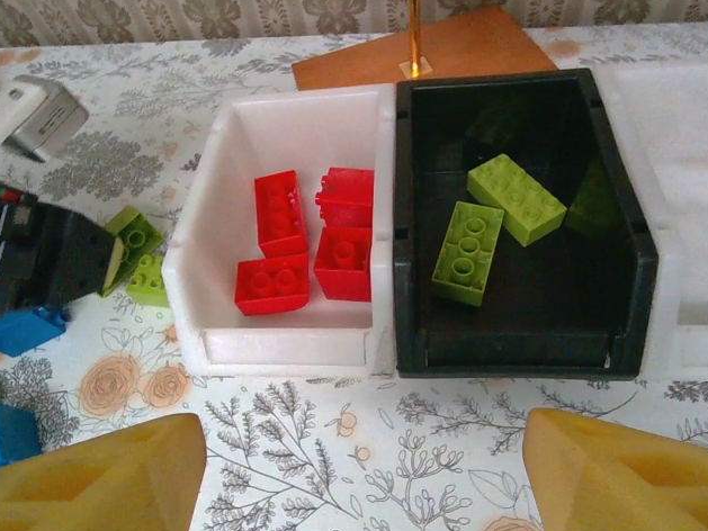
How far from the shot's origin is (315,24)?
480 mm

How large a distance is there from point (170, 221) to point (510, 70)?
311 mm

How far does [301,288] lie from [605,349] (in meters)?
0.173

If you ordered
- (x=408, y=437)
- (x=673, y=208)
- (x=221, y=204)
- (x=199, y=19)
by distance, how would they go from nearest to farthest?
(x=408, y=437) → (x=221, y=204) → (x=673, y=208) → (x=199, y=19)

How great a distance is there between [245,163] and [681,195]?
305 millimetres

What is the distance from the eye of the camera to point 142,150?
0.413 meters

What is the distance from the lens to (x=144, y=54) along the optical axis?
50.5 cm

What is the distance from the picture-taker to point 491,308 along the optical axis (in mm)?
272

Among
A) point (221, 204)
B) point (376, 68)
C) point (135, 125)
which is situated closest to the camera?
point (221, 204)

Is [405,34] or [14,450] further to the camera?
[405,34]

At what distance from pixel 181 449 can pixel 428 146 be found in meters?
0.274

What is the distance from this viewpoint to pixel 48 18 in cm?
53.6

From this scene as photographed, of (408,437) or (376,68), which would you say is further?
(376,68)

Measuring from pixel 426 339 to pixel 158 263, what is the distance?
7.85 inches

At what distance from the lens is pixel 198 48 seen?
49.5 centimetres

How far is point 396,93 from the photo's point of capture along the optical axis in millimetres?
281

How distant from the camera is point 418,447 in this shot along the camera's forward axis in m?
0.240

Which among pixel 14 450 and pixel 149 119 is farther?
pixel 149 119

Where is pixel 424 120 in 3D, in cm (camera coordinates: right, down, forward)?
(4.8, -9.8, 29.7)

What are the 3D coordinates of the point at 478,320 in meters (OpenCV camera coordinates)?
(0.077, 0.034, 0.269)

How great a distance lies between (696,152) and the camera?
1.006 ft

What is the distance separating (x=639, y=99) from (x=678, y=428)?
19.5cm

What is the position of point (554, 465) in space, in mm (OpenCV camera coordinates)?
(37, 37, 80)
